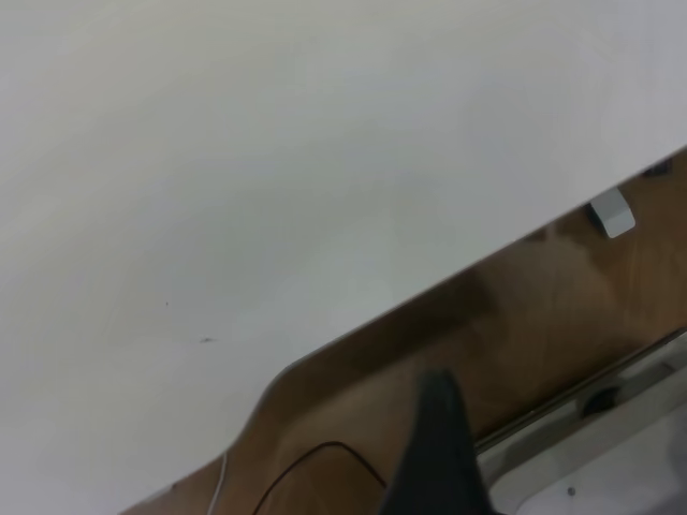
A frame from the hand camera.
Tell me which of point [481, 234] and the small white block @ [614, 212] is more distant from the lens.

small white block @ [614, 212]

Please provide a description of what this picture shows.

A large, plain white surface with a rounded corner fills much of the view, with a brown surface beyond its edge bearing a small pale block and a thin dark cable, a blurred dark shape at the bottom, and a pale structure at the lower right.

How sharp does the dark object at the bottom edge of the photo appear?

Blurred and out of focus

what depth is point [199, 141] at
Report lengths in inches. Digits only.

14.3

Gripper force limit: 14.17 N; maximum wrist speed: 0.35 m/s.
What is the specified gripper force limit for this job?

14.17 N

Depth to point [290, 311], please. Report lengths in inches. Digits only.

13.1

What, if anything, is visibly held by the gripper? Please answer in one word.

Nothing

